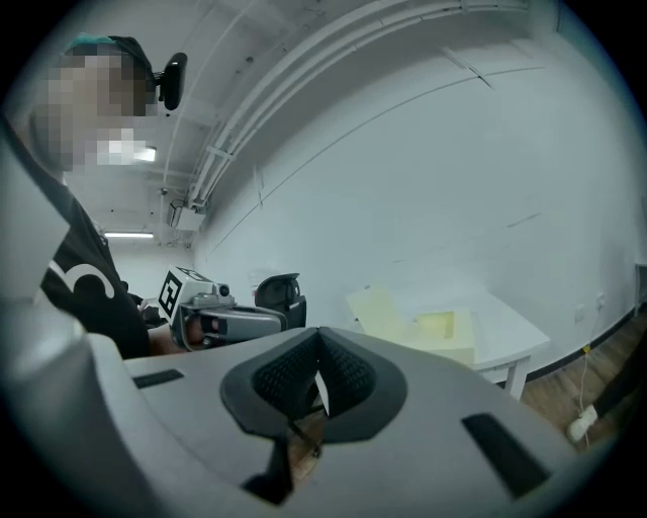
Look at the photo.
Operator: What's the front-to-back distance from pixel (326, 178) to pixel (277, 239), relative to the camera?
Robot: 35.2 cm
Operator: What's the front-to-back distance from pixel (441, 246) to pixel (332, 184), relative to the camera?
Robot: 39.7 cm
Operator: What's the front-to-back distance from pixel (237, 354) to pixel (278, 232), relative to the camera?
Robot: 144.7 cm
